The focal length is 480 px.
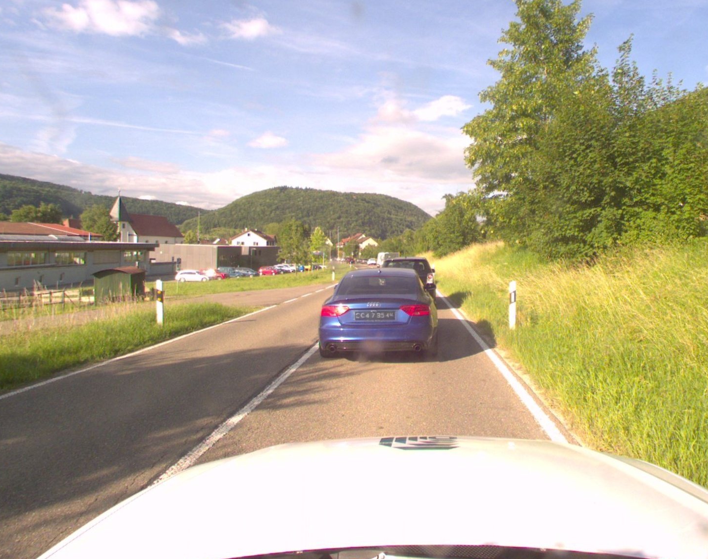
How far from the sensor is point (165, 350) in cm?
855

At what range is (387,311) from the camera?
6.71m

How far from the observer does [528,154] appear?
21.0 meters

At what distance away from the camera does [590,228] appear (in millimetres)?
16966

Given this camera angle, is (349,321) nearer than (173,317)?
Yes

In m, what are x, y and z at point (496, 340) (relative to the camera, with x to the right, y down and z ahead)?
(2.66, 1.10, 8.54)

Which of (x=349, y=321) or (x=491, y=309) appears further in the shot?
(x=491, y=309)

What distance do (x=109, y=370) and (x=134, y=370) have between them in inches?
12.5

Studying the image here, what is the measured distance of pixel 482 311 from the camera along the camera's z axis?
38.6 feet

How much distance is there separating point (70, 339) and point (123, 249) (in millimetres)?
68994

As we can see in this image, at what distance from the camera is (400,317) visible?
668 cm

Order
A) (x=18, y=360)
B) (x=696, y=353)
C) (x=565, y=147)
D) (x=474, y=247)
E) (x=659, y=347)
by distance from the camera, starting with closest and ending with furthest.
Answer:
1. (x=696, y=353)
2. (x=659, y=347)
3. (x=18, y=360)
4. (x=565, y=147)
5. (x=474, y=247)

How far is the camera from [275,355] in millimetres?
7875

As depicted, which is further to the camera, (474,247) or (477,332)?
(474,247)

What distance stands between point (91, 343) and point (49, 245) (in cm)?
5720

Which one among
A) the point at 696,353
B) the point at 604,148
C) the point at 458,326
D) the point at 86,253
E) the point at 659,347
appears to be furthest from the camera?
the point at 86,253

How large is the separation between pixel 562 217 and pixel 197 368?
15.1 m

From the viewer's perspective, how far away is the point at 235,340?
9.45 m

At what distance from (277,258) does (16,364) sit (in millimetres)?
53298

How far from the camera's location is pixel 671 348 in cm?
568

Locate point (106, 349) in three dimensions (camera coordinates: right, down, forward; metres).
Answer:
(-3.94, 1.11, 8.38)

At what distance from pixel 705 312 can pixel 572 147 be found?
11.1 metres

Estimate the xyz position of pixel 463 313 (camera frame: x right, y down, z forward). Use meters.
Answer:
(3.21, 0.94, 13.31)
